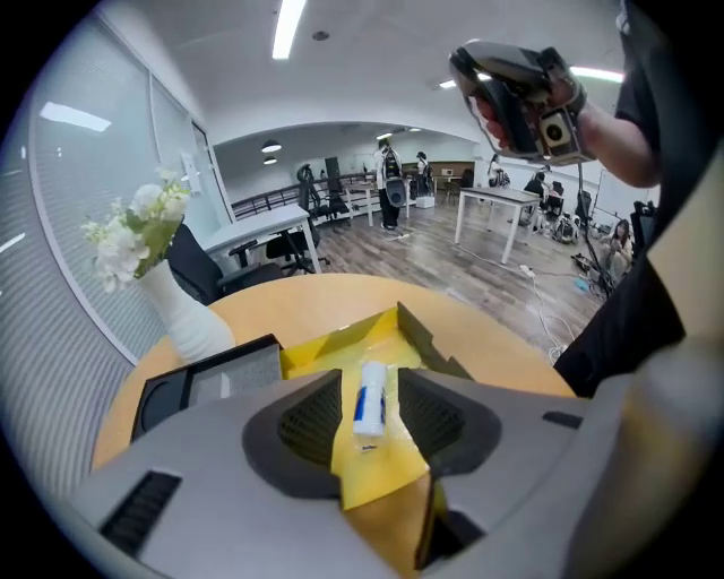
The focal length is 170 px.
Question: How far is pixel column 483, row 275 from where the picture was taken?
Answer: 1.60 m

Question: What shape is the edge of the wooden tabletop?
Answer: Curved and rounded

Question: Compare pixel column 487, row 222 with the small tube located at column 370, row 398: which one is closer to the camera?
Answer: the small tube located at column 370, row 398

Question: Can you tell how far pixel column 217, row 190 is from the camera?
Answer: 2.05 m

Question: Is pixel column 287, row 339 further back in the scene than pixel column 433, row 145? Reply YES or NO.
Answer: NO

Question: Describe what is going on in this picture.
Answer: A gripper with dark, textured jaws reaches over a wooden table toward a small white and blue object lying in a yellow-lined open box. A white vase of flowers stands on the left of the table, and someone on the right holds up a handheld device. Behind them is a bright room with desks, chairs and several people.

